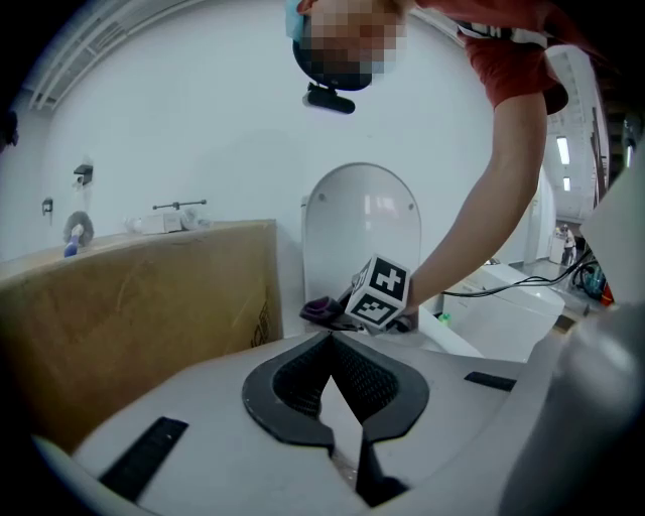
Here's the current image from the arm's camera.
is the surface at x=345, y=175 further away than 10 in from cam
Return a boolean.
Answer:
True
The surface at x=387, y=279 is how far from the camera, in inches?
Answer:
~8.1 in
How far into the scene is the surface at x=415, y=226, counting from the camera, in inches?
Answer:
~16.7 in
